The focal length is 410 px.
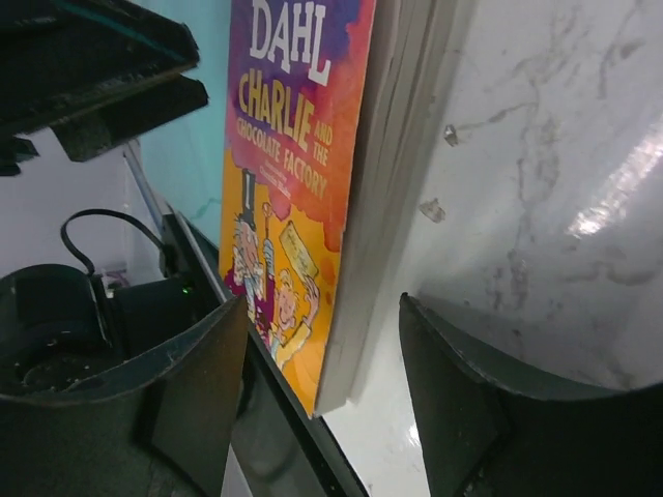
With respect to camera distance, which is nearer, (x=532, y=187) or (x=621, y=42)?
(x=621, y=42)

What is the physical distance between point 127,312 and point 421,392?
10.02 inches

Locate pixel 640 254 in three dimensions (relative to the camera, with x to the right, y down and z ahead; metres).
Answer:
(0.070, 0.001, 0.090)

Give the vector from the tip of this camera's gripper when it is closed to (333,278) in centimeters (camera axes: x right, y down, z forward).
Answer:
(0.3, -1.0, 0.3)

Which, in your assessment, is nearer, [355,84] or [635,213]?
[635,213]

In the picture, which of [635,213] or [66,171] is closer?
[635,213]

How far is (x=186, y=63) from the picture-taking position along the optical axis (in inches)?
5.29

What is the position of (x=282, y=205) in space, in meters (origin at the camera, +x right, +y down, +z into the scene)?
(-0.021, -0.020, 0.180)

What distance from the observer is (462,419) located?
8.2cm

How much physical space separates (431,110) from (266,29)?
0.283ft

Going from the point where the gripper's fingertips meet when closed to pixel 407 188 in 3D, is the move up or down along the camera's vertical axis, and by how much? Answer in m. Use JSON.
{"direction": "up", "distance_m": 0.042}

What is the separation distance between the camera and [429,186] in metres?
0.14

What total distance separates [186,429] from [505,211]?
0.10 metres

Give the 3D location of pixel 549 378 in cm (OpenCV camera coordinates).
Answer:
(4.2, 2.4, 7.6)

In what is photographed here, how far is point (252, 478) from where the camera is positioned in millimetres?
323

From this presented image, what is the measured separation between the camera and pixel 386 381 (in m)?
0.17

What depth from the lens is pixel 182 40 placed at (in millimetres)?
132

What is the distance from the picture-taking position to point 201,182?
0.31 metres

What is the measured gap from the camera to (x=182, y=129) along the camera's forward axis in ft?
1.08

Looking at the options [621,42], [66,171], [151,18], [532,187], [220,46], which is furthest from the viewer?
[66,171]

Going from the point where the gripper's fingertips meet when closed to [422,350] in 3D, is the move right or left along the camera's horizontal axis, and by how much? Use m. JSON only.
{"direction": "right", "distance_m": 0.028}

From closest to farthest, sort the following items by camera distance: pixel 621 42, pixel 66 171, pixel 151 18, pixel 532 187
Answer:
pixel 621 42 < pixel 532 187 < pixel 151 18 < pixel 66 171

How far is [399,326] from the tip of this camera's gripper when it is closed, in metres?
0.03

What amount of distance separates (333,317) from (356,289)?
14mm

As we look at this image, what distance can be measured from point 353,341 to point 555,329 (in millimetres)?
84

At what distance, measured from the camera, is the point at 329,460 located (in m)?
0.22
